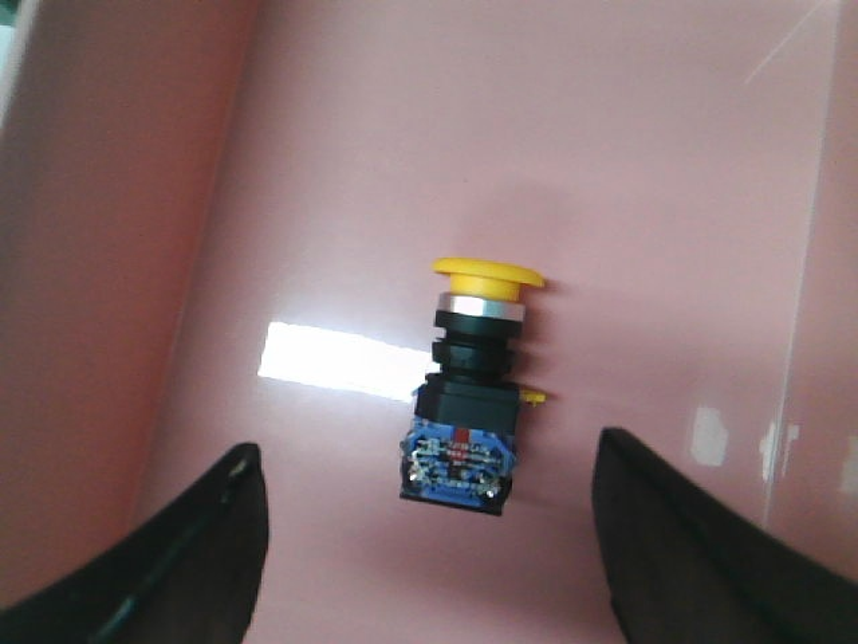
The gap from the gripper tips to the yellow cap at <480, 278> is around 10.4 cm.
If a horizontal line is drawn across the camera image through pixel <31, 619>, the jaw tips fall above it.
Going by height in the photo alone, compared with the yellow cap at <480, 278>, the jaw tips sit lower.
